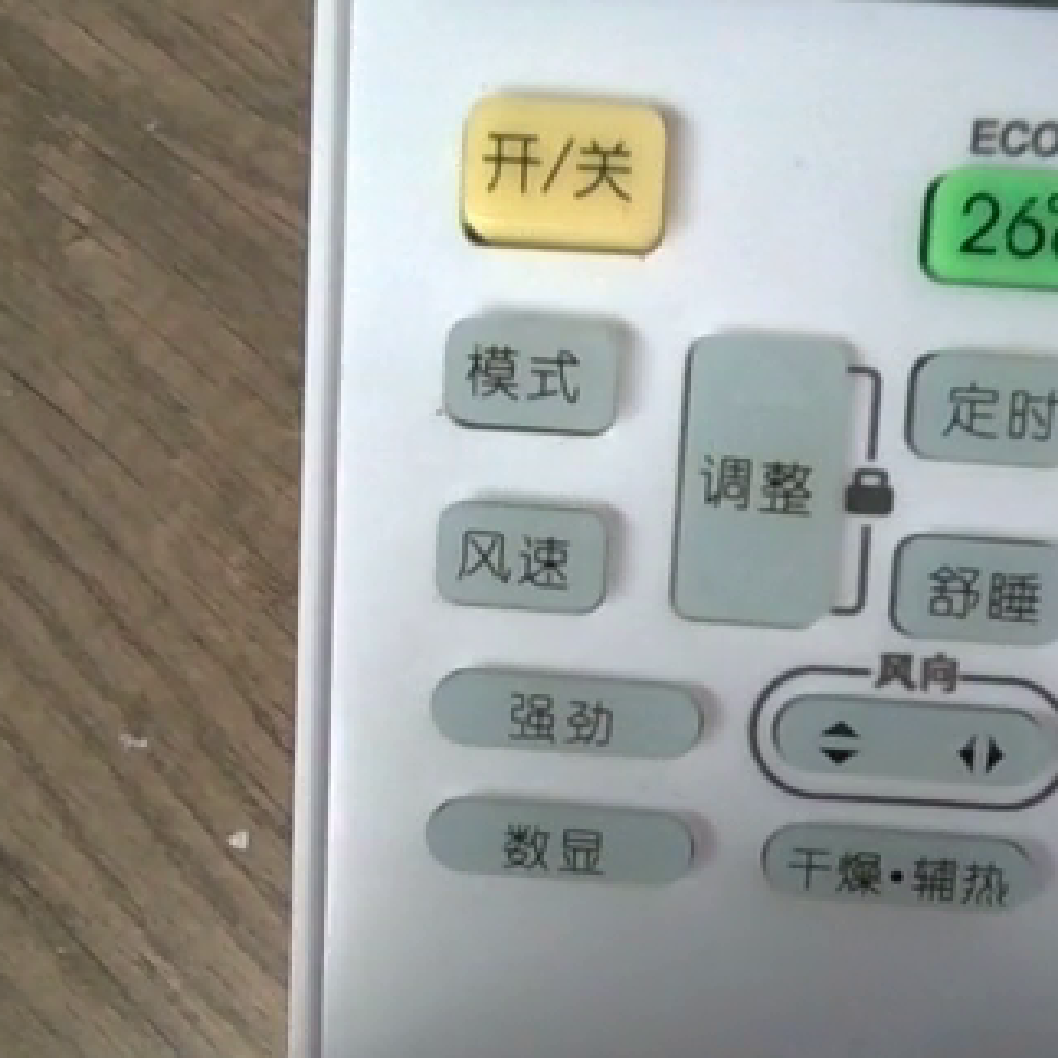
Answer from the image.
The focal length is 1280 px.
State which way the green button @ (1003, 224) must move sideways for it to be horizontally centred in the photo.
left
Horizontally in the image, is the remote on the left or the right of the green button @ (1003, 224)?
left
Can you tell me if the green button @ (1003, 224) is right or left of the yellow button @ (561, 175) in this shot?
right
